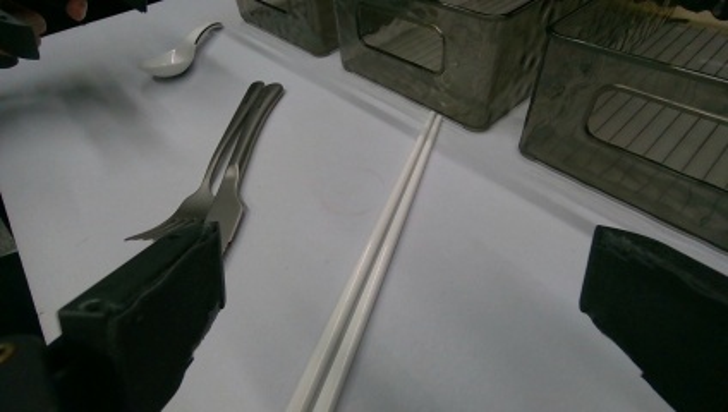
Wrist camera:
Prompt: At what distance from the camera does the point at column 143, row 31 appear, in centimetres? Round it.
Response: The depth is 43 centimetres.

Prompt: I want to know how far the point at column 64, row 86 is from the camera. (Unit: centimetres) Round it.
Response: Depth: 36 centimetres.

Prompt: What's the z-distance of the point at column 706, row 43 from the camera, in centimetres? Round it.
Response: 30 centimetres.

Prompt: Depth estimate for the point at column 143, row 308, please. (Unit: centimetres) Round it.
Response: Looks like 6 centimetres.

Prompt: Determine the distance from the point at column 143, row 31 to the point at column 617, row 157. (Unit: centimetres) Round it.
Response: The distance is about 49 centimetres.

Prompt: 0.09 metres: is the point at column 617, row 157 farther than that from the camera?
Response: Yes.

